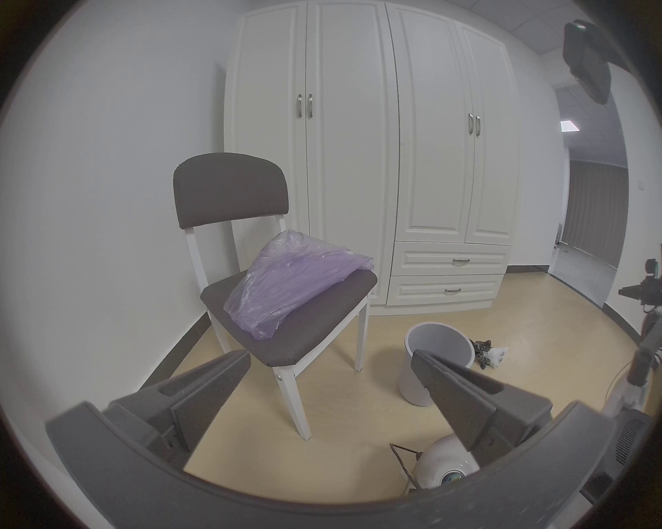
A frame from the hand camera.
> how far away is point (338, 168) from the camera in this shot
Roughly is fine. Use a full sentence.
Along the camera's viewing axis, point (338, 168) is 0.70 metres out.
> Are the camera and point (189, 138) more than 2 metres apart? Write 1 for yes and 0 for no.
0
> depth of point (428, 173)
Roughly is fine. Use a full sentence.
The camera is separated from point (428, 173) by 0.69 metres.
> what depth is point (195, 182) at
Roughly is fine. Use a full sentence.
The estimated depth of point (195, 182) from the camera is 0.37 metres.
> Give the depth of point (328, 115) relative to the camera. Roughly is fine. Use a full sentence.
The image puts point (328, 115) at a depth of 0.61 metres.
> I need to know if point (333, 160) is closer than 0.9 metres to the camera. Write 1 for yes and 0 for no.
1
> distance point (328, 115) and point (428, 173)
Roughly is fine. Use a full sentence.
Measured in 3D, the distance from point (328, 115) to point (428, 173) is 0.50 metres.
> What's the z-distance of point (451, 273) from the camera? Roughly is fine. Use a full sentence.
In this image, the depth of point (451, 273) is roughly 0.87 metres.
